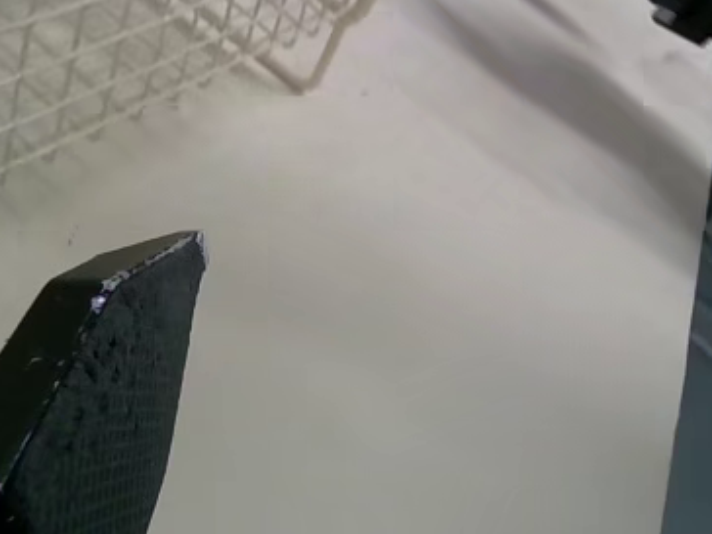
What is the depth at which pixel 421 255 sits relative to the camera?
241mm

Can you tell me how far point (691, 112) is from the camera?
15.66 inches

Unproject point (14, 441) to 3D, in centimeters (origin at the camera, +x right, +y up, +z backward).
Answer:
(-2.6, -1.3, -6.1)

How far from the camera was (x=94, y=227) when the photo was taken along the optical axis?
0.636 ft

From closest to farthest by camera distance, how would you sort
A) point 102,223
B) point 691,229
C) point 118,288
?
point 118,288
point 102,223
point 691,229

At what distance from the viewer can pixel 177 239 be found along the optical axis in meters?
0.098

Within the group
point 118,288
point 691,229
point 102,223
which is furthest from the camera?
point 691,229

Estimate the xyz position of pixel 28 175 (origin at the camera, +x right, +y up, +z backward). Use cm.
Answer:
(-8.1, 2.3, -19.3)

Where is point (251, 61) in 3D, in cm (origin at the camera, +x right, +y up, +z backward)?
(-3.5, 7.0, -26.0)

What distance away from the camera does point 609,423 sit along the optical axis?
0.232m

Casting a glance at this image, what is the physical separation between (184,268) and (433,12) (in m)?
0.277

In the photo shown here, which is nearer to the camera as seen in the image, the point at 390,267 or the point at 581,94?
the point at 390,267

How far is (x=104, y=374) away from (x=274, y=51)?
0.211 metres

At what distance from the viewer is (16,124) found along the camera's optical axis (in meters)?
0.198

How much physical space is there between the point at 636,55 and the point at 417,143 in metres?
0.204

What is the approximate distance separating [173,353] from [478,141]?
224mm

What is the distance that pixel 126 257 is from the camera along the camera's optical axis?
8.8 centimetres

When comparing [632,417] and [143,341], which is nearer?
[143,341]

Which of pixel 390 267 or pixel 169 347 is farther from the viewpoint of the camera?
pixel 390 267

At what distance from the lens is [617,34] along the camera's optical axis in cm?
42.0

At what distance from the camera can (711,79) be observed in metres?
0.447

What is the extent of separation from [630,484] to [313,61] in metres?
0.172

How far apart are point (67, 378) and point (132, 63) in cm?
18.5
